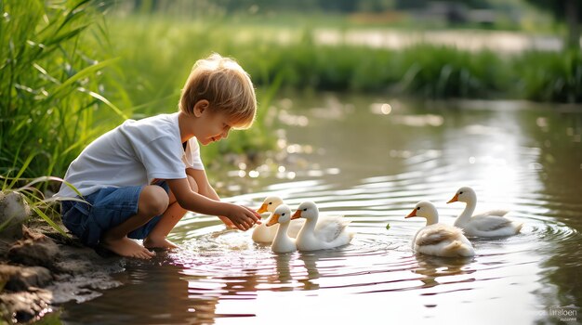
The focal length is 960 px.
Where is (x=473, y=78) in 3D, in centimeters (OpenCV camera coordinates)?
(259, -119, 1368)

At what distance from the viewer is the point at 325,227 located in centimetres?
510

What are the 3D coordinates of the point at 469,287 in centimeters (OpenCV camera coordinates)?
(78, 55, 422)

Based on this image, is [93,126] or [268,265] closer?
[268,265]

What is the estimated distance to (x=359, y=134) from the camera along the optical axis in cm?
1034

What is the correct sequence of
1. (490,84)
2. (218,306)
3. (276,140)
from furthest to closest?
(490,84)
(276,140)
(218,306)

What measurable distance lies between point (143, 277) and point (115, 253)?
0.39 meters

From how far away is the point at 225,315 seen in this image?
385 cm

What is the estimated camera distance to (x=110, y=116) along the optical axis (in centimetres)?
634

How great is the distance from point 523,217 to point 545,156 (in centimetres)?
278

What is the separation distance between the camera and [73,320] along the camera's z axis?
12.3 feet

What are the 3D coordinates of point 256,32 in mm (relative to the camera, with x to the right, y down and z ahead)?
(-571, -2138, 15781)

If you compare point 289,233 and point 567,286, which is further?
point 289,233

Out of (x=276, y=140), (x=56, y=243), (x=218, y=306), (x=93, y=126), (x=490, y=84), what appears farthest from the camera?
(x=490, y=84)

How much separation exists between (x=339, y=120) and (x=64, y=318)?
26.4 feet

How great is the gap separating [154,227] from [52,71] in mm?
1314

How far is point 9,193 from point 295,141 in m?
5.48

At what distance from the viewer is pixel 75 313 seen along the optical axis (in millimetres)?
3840

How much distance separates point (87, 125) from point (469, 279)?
2.55 meters

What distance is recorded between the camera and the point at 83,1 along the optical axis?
5.17m

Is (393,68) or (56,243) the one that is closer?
(56,243)

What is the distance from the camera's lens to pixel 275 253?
5020mm

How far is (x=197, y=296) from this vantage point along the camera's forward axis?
4.10m
